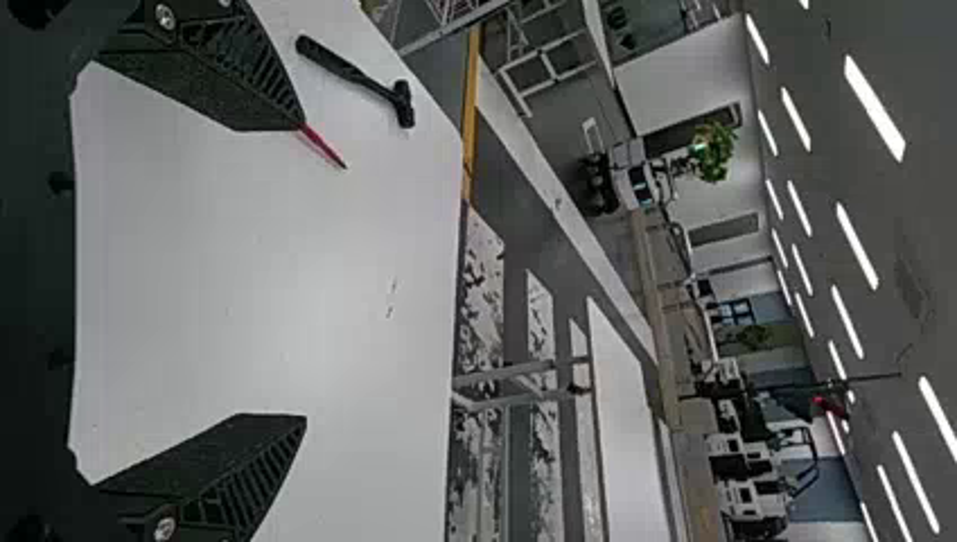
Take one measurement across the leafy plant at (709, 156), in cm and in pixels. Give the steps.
Actual size ≈ 85.7 cm
Edge pixels: (704, 178), (718, 124)
Size in pixels = √((718 − 704)² + (178 − 124)²) = 56 px
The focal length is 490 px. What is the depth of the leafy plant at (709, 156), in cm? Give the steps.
Depth = focal length × actual size ÷ size in pixels = 490 × 85.7 ÷ 56 = 749.9 cm
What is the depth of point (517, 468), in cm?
233.0
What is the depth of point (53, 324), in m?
0.083
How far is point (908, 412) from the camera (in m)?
5.891
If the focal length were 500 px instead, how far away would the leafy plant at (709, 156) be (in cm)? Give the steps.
Depth = focal length × actual size ÷ size in pixels = 500 × 85.7 ÷ 56 = 765.2 cm
